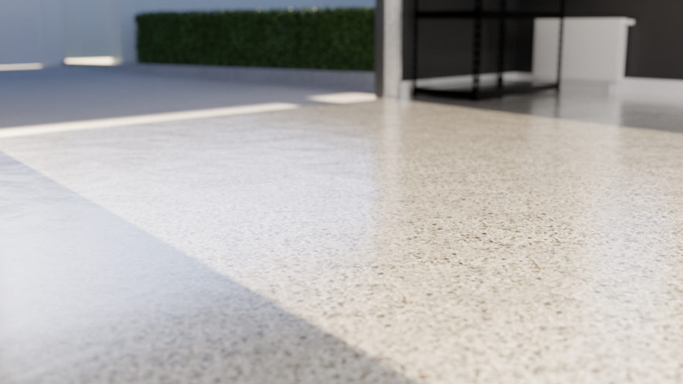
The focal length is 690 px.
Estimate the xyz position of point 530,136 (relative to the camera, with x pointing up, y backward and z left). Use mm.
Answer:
(261, -3243, -893)

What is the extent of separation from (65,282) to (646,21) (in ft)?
16.9

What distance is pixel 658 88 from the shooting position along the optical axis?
5.30 meters

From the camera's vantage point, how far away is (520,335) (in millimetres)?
1121

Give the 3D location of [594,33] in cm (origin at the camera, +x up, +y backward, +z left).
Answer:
(126, -541, -200)

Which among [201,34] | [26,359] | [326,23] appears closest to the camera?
[26,359]

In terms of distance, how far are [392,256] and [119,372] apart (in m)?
0.67

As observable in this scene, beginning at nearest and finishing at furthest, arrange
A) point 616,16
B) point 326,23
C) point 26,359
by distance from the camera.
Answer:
point 26,359, point 616,16, point 326,23

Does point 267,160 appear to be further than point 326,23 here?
No

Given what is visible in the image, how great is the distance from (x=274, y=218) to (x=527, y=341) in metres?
0.87

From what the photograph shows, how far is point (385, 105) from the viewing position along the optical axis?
4.65m

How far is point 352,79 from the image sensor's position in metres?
6.31

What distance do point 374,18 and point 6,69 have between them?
18.6ft

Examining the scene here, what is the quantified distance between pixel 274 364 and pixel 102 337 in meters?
0.30

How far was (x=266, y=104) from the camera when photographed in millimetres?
4814

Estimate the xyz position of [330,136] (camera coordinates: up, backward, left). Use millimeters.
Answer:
(261, -3260, 51)

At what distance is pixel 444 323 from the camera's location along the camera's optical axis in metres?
1.16

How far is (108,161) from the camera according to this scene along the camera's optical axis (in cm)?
266

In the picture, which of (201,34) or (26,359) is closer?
(26,359)

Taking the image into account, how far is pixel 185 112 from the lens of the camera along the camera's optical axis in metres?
4.37

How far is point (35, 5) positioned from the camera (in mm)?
9751

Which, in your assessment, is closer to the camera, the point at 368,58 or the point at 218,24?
the point at 368,58

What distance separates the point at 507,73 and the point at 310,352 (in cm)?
543
